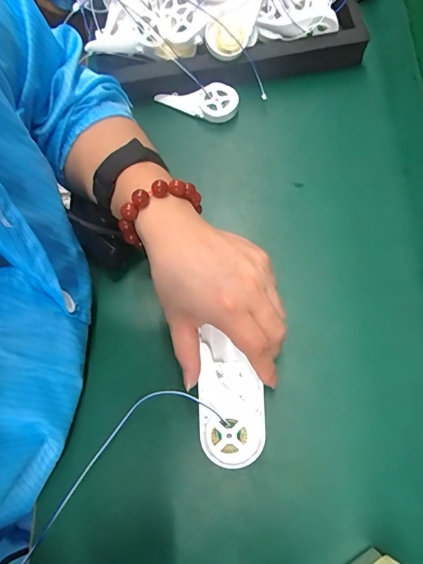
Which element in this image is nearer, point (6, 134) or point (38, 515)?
point (6, 134)

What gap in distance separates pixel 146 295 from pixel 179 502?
182 millimetres

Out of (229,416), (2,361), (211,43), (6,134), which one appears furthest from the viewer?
(211,43)

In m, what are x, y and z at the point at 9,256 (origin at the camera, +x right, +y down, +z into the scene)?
(-0.130, -0.016, 0.261)

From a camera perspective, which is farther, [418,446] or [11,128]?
[418,446]

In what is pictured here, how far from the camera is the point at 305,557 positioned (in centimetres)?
31.5

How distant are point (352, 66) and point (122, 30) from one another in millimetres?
258

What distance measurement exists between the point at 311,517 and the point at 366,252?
239 millimetres

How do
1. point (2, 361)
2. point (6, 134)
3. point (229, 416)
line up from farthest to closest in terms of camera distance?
1. point (229, 416)
2. point (2, 361)
3. point (6, 134)

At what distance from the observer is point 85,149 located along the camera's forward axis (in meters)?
0.37

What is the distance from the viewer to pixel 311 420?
347 millimetres

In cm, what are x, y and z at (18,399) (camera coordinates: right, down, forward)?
(-14.5, 8.9, 30.6)

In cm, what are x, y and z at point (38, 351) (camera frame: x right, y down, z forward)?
(-13.3, 5.4, 31.4)

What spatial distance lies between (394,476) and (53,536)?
28.0cm

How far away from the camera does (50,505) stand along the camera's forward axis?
339 mm

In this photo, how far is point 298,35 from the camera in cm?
44.6

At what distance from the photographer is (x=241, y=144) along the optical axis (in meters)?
0.45

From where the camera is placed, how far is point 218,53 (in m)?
0.44

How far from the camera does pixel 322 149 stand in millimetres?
437

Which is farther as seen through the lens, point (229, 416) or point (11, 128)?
point (229, 416)

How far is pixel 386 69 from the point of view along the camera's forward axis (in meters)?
0.47

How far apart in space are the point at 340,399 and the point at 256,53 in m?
0.38

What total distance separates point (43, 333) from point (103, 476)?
0.14 meters
